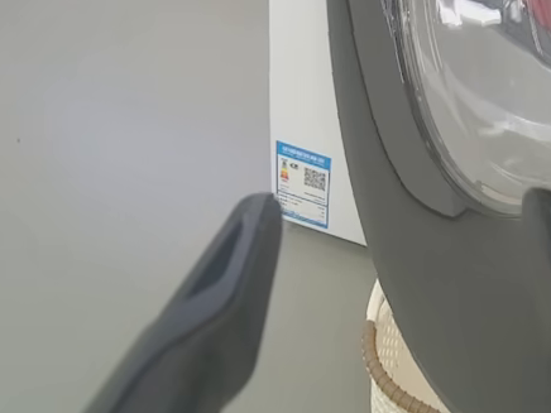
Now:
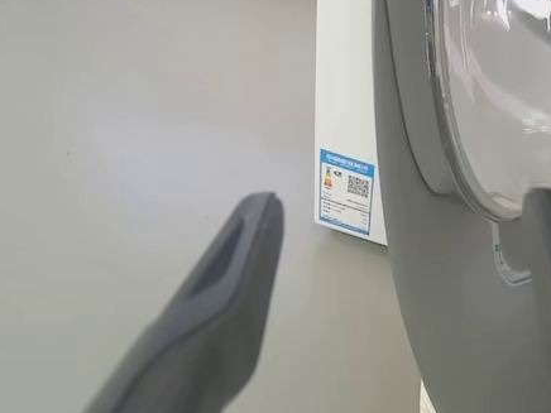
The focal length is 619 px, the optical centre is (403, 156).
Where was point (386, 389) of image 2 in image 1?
[339, 385]
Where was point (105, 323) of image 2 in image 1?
[53, 319]
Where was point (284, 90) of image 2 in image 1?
[248, 78]
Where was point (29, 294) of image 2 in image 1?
out of view
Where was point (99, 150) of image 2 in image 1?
[53, 139]
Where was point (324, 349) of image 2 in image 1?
[277, 344]
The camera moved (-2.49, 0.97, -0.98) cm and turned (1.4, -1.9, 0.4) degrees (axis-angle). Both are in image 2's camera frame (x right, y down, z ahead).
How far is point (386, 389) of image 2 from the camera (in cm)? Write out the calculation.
In image 1: (339, 385)
Lens distortion: small
With the camera's turn undone = (339, 385) rotated by (-1.4, 1.9, -0.4) degrees = (361, 402)
Shift in x = 361 − 386 = -25 px
Pixels from centre = 361 − 403 = -42 px
Depth = (focal length × move right − pixels from centre × move ahead) / shift = (619 × (-2.49) − (-42) × (-0.98)) / (-25) = (-1541.31 − 41.16) / (-25) = -1582.47 / (-25) = 63.3 cm
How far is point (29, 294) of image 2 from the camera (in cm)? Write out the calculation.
In image 1: out of view, so can't triangulate
Depth ≈ 67.6 cm
